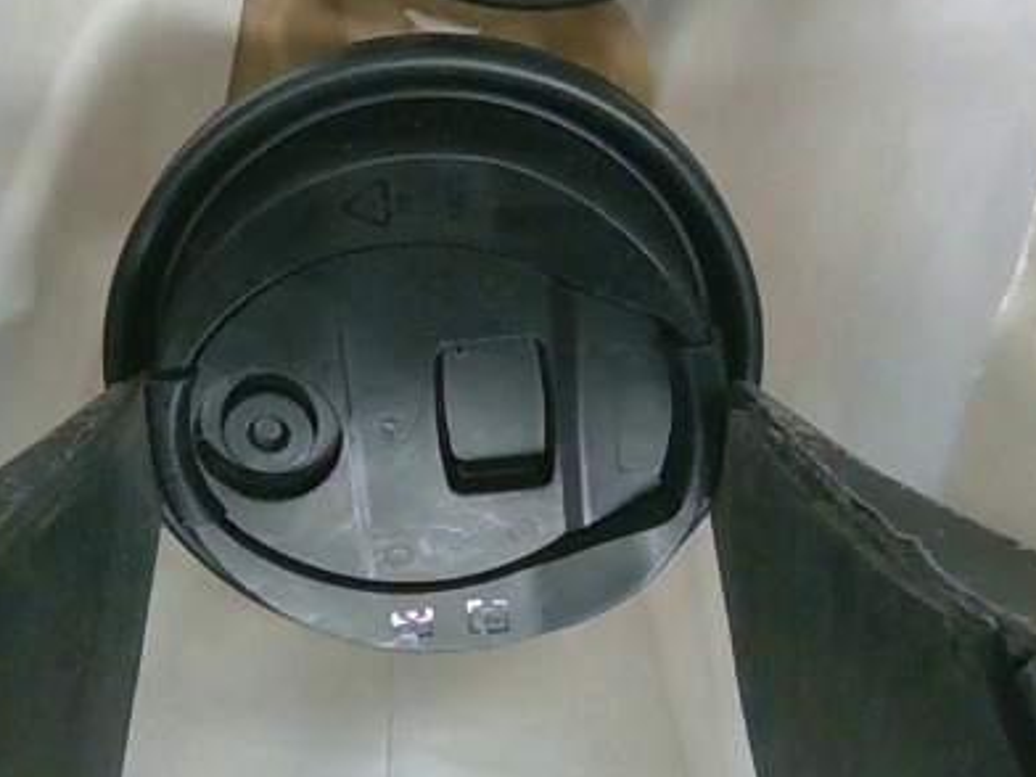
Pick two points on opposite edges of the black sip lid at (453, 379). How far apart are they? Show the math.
True size ≈ 7.9 cm
Edge pixels: (321, 65), (558, 628)
Apparent size = √((558 - 321)² + (628 - 65)²) = 611 px
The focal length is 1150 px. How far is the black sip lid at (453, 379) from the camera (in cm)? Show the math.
Depth = focal length · true size / apparent size = 1150 · 7.9 / 611 = 14.9 cm
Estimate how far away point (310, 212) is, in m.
0.14
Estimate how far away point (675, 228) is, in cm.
14.4
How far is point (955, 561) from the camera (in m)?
0.09
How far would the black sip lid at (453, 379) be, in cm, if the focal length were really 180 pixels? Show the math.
Depth = focal length · true size / apparent size = 180 · 7.9 / 611 = 2.3 cm
